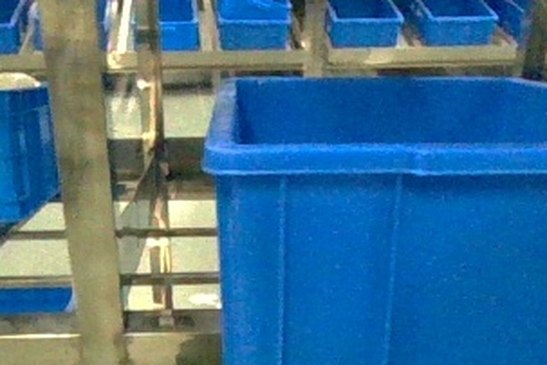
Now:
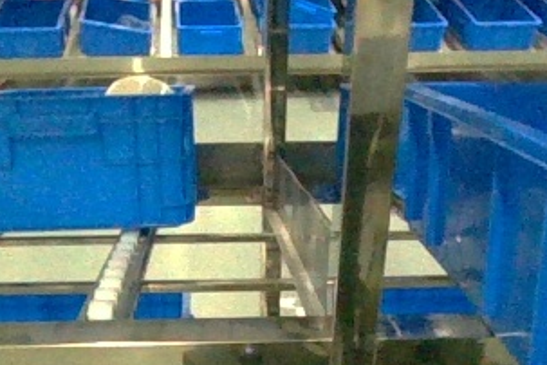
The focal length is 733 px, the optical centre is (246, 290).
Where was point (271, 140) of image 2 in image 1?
[153, 135]
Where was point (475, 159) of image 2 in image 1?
hidden
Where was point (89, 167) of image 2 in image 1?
out of view
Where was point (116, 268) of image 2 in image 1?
out of view
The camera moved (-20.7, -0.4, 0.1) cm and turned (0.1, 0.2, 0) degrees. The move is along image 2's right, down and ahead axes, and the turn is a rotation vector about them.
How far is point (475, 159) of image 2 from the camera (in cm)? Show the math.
Same point in image 1: hidden, so can't triangulate
Estimated depth ≈ 60.8 cm
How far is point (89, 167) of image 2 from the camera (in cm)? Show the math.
Same point in image 1: out of view, so can't triangulate
Estimated depth ≈ 86.9 cm
